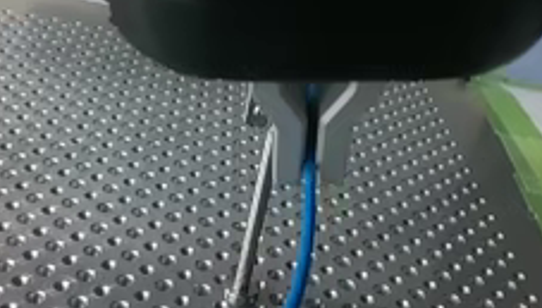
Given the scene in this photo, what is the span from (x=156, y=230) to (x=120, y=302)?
2.41 inches

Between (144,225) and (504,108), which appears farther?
(504,108)

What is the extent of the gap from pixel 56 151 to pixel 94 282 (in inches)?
4.99

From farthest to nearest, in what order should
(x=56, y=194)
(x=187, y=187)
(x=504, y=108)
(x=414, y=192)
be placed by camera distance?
(x=504, y=108) > (x=414, y=192) > (x=187, y=187) > (x=56, y=194)

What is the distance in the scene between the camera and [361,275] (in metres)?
0.417

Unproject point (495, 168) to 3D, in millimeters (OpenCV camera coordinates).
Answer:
(171, 11, 558)

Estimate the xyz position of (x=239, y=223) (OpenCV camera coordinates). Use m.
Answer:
(-0.019, 0.041, 0.434)

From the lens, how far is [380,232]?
453 mm

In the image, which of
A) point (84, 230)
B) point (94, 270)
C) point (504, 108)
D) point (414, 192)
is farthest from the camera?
point (504, 108)

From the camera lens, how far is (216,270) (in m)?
0.391

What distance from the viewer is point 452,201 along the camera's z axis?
1.649ft

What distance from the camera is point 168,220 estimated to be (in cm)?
42.6

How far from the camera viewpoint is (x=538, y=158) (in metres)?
0.589

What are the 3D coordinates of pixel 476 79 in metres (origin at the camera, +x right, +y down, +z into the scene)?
(0.200, -0.072, 0.714)

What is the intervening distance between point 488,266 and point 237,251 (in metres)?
0.154

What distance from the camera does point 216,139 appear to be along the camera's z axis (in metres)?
0.515

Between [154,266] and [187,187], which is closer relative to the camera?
[154,266]

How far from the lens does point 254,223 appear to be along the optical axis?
0.351 m

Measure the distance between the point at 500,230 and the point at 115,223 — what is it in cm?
25.1

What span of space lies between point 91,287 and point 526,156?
1.235ft

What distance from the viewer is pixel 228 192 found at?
0.459 m

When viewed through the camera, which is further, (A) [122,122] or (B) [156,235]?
(A) [122,122]

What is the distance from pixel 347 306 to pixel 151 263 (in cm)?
10.7
